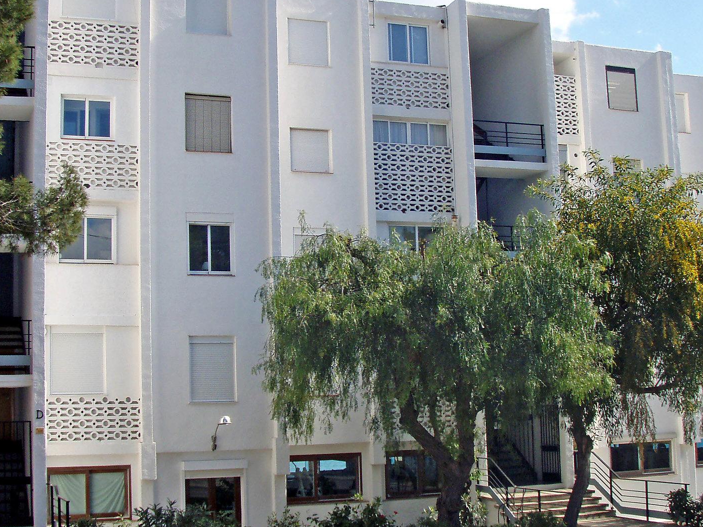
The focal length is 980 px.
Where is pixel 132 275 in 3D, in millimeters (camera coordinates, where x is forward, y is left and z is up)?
(22158, 4951, -272)

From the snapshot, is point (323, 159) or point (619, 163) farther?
point (323, 159)

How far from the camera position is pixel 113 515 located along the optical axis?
69.9 feet

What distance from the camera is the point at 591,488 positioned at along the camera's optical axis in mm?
25949

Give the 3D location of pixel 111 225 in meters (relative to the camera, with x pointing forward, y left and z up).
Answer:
(22.35, 5.47, 0.87)

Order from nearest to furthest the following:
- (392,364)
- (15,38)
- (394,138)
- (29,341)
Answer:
(15,38) < (392,364) < (29,341) < (394,138)

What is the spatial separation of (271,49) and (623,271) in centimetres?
1005

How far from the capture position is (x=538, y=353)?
1789cm

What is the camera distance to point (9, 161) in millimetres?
24387

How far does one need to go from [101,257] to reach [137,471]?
486cm

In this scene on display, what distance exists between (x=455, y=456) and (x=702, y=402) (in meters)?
7.15

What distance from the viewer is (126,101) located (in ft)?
74.7

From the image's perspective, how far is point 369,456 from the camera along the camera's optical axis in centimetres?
2346

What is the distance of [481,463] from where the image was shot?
23.6 metres

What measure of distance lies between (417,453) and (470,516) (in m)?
4.01

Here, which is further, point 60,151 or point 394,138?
point 394,138

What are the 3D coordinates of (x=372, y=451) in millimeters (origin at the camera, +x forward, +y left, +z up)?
(23399, -497, -4501)

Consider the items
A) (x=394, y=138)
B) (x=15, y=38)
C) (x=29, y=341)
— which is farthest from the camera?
(x=394, y=138)

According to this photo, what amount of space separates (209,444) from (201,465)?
511 millimetres

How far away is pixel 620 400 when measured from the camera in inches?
804

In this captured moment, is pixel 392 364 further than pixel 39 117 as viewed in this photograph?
No

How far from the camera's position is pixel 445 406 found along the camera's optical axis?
67.5ft

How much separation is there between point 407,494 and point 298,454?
10.1 feet
